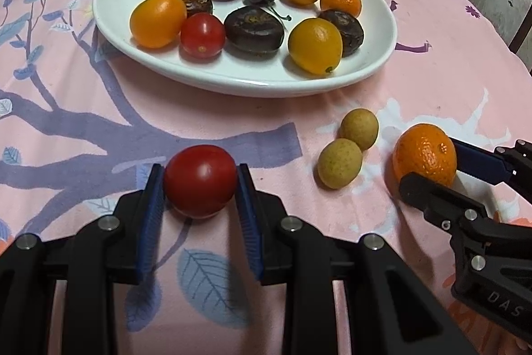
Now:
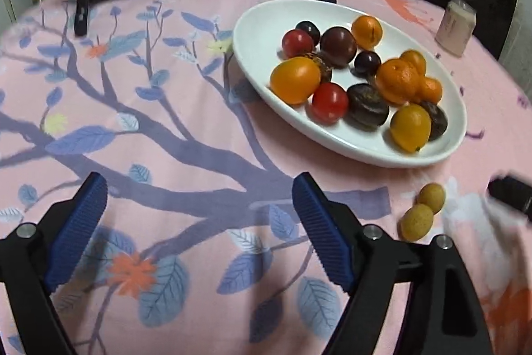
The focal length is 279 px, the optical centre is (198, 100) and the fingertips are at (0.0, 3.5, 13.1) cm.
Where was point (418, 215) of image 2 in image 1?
[336, 156]
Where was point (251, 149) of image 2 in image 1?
[115, 106]
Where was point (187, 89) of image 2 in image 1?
[59, 59]
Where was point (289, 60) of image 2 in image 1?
out of view
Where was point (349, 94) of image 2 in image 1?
[227, 22]
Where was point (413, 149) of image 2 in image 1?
[323, 70]
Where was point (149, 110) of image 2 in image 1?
[22, 89]
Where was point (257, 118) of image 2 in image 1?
[125, 72]
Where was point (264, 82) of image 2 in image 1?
[125, 32]
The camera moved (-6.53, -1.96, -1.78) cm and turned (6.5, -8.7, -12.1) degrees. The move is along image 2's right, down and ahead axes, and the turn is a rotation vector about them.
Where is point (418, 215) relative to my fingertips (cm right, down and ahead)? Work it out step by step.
Match in image 1: (336, 156)
Lens distortion: too large to triangulate
Depth ~ 12.6 cm
Right of the camera ~ 14.3 cm
Down from the camera ~ 7.5 cm
From the fingertips = (right, down, depth) - fingertips = (14.3, 7.5, 12.6) - (0.0, 3.5, 13.1) = (14.3, 4.0, -0.5) cm
Between the fingers? no
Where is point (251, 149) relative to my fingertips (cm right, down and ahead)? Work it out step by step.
Match in image 1: (115, 106)
Lens distortion: small
With the camera's turn undone = (115, 106) rotated by (-6.5, 8.7, 12.1) degrees = (156, 124)
Shift in x = 156 - 251 = -95 px
Pixels from centre = 156 - 198 = -42 px
Depth = (focal length * move right - pixels from centre * move ahead) / shift = (279 * (-6.53) - (-42) * (-1.78)) / (-95) = (-1821.87 - 74.76) / (-95) = -1896.63 / (-95) = 20.0 cm
Right of the camera ~ 3.9 cm
Down from the camera ~ 3.6 cm
From the fingertips = (right, down, depth) - fingertips = (3.9, 3.6, 20.0) - (0.0, 3.5, 13.1) = (3.9, 0.1, 6.9) cm
Between the fingers? no
